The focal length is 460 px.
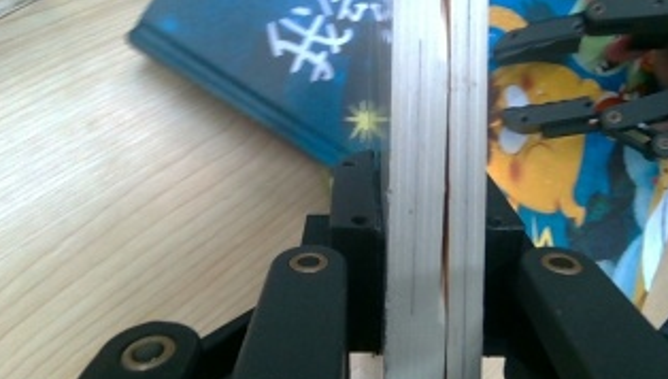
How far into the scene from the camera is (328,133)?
8.05 inches

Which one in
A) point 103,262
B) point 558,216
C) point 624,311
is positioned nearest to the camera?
point 624,311

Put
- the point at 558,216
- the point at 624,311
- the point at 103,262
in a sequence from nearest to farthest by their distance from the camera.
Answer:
the point at 624,311 < the point at 103,262 < the point at 558,216

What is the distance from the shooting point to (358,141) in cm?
20.8

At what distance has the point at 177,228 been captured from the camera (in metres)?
0.21

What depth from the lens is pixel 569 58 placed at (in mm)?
242

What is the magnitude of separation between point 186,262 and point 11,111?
96 mm

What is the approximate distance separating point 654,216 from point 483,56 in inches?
9.68

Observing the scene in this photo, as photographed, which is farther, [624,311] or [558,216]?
[558,216]

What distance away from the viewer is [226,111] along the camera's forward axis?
0.726 feet

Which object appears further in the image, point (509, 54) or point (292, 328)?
point (509, 54)

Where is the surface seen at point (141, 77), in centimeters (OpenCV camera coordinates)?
(-8.7, -5.1, 21.2)

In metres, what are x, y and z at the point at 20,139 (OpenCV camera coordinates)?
(-0.131, -0.021, 0.198)

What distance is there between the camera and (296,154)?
229mm

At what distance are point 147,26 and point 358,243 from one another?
15.1 centimetres

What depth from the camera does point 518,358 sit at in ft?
0.25

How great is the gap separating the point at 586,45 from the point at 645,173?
8.1 cm

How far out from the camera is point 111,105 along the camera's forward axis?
0.683ft

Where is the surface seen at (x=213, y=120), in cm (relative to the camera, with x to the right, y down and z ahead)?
(-5.6, -3.3, 22.0)

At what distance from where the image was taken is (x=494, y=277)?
3.16 inches

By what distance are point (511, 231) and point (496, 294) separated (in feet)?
0.04

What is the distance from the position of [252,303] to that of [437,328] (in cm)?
16.1
